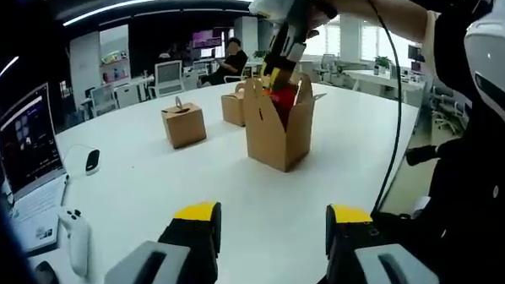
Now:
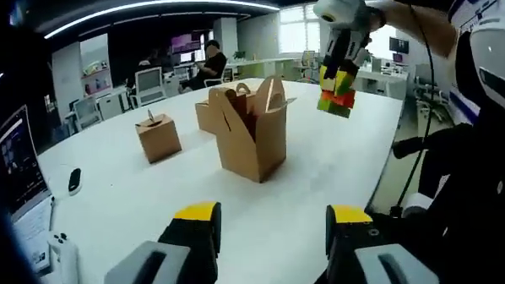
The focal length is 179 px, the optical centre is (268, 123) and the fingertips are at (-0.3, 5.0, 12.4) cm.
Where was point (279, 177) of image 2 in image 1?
[304, 168]
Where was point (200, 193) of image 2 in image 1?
[223, 180]
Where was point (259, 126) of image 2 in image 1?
[292, 116]
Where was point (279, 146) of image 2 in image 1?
[304, 139]
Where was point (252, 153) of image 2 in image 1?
[282, 142]
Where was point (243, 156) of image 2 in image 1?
[271, 146]
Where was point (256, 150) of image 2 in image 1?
[285, 140]
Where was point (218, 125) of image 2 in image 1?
[250, 114]
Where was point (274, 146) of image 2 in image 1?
[300, 138]
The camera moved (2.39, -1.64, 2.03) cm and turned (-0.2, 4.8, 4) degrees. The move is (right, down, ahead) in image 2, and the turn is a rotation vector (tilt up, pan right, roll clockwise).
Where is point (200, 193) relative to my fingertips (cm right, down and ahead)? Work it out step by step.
In image 1: (223, 180)
Lens distortion: too large to triangulate
Depth ≈ 27.7 cm
Right of the camera ≈ -11.8 cm
Down from the camera ≈ 12.0 cm
Offset = (right, down, depth) - fingertips = (-11.8, 12.0, 27.7) - (-0.3, 5.0, 12.4) = (-11.5, 7.0, 15.3) cm
Between the fingers? no
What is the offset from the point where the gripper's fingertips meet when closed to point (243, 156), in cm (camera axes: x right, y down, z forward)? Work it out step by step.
In image 1: (271, 146)
Lens distortion: small
Without the rotation = (271, 146) rotated by (0.2, -4.8, -4) degrees = (258, 146)
Shift in x = 258 - 243 = 15 px
Pixels from centre = 258 - 268 = -10 px
Depth = (focal length × move right - pixels from centre × move ahead) / shift = (179 × 2.39 - (-10) × 2.03) / 15 = (427.81 - (-20.3)) / 15 = 448.11 / 15 = 29.9 cm
Right of the camera ≈ -4.3 cm
Down from the camera ≈ 5.7 cm
Offset = (right, down, depth) - fingertips = (-4.3, 5.7, 29.9) - (-0.3, 5.0, 12.4) = (-4.0, 0.7, 17.5) cm
Between the fingers? no
